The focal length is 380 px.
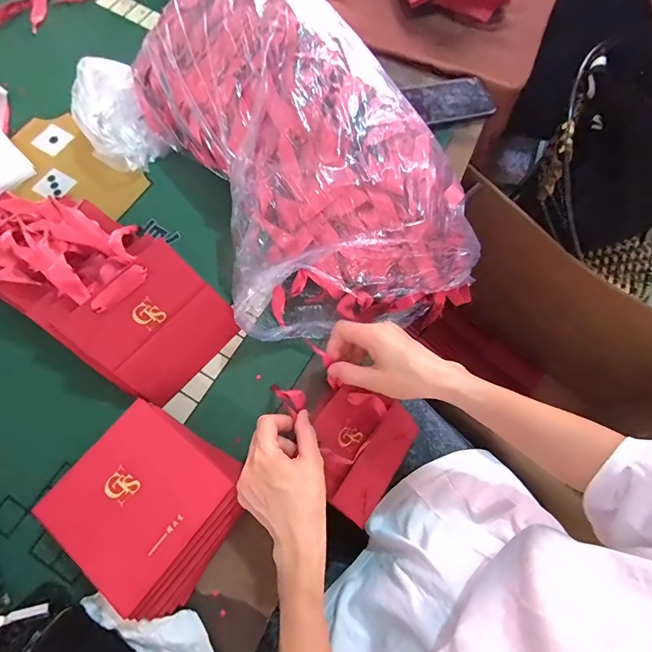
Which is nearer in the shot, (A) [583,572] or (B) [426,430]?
(A) [583,572]

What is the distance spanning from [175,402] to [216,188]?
29.4 centimetres

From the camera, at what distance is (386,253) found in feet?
1.402

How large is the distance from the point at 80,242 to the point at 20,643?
15.66 inches

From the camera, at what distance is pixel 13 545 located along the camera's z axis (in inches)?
15.53

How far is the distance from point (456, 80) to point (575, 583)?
654 millimetres

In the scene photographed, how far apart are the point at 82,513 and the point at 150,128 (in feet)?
1.614

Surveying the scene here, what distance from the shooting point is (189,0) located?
47.4cm

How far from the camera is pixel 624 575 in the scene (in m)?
0.289

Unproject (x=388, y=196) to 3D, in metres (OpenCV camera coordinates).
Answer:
(0.069, -0.142, 0.421)

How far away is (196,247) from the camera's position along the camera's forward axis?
20.21 inches

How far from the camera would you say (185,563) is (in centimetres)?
36.6

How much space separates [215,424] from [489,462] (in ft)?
1.213

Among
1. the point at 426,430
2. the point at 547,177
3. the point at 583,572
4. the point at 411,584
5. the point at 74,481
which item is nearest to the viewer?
the point at 583,572

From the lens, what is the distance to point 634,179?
2.316 feet

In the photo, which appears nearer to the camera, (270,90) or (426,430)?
(270,90)

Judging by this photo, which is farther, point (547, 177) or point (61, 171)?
point (547, 177)

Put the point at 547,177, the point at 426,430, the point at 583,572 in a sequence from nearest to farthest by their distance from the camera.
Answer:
1. the point at 583,572
2. the point at 426,430
3. the point at 547,177

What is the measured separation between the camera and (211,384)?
0.459 m

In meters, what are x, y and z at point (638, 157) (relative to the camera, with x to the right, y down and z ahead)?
(0.545, -0.294, 0.667)

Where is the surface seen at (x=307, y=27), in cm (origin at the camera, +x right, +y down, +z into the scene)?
(-2.1, -33.6, 43.1)

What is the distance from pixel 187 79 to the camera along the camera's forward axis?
46.0 cm

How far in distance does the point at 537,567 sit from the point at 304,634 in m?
0.204
